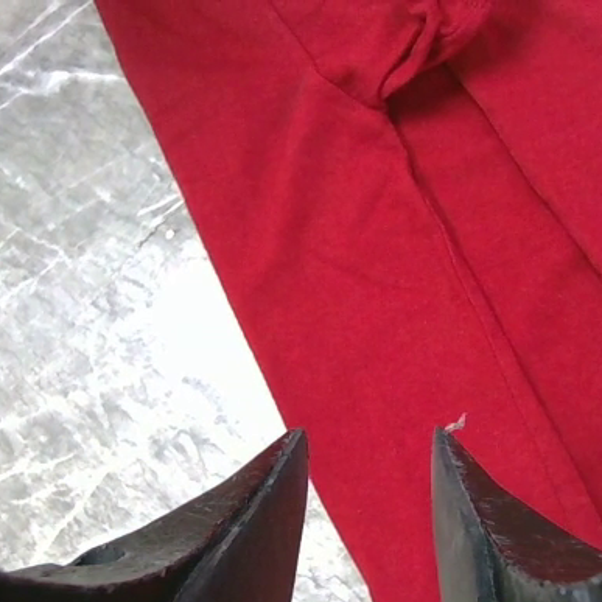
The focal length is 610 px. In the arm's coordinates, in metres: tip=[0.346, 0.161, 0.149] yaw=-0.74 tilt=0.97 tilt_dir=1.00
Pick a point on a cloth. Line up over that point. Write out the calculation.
Cloth: pixel (568, 224)
Where the gripper would land: (449, 430)
Error right in the picture: about 0.054 m
Error up in the picture: about 0.088 m
Picture right, in the arm's axes = (cos(yaw), sin(yaw)) = (cos(-0.74), sin(-0.74)) = (0.738, -0.674)
Picture up, in the arm's axes = (-sin(yaw), cos(yaw)) = (0.674, 0.738)
Move = error right * picture right + error up * picture up = 0.054 * (0.738, -0.674) + 0.088 * (0.674, 0.738) = (0.099, 0.029) m
Target = tip + move = (0.346, 0.161) + (0.099, 0.029) = (0.445, 0.190) m
Length of the move = sqrt(0.099^2 + 0.029^2) = 0.103 m
Lined up to begin with (within 0.02 m)? 0.103 >= 0.02, so no
